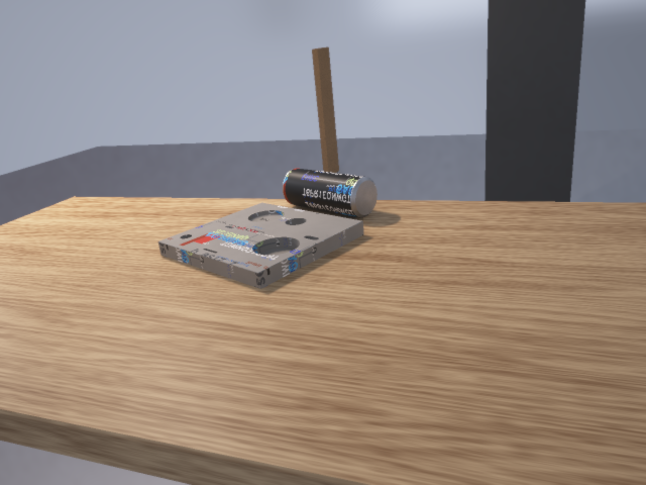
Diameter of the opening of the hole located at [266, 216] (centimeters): 5
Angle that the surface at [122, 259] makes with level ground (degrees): 0
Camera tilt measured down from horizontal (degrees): 21
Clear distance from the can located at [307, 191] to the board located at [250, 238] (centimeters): 3
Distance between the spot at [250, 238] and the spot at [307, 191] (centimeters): 14
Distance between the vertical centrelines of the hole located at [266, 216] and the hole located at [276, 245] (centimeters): 11
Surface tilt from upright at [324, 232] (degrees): 89
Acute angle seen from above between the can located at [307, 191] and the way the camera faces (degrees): 45
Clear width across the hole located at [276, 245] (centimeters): 5
